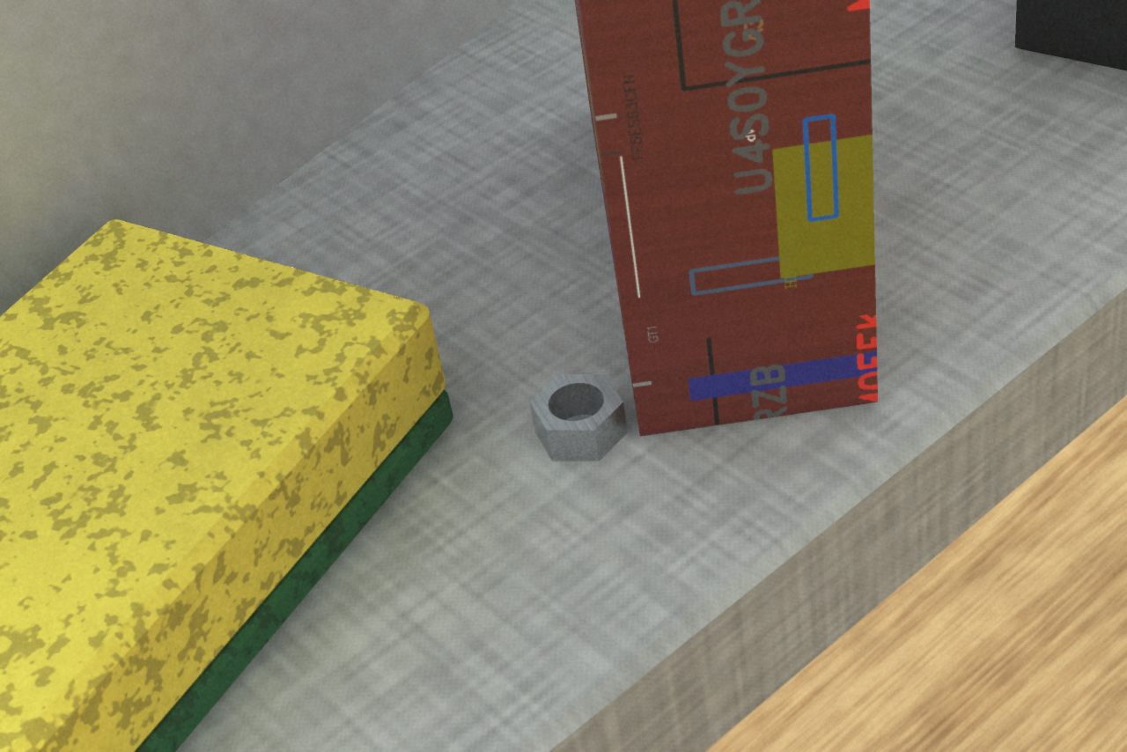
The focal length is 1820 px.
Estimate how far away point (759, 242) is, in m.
0.26
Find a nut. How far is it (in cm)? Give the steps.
Position in the image: (578, 401)
Edges: (533, 417), (625, 417)
Size in pixels = 625 - 533 = 92 px
Physical size ≈ 1.4 cm
Distance = focal length * physical size / size in pixels = 1820 * 1.4 / 92 = 27.7 cm
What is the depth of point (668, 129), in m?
0.25
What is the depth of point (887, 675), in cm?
137.5
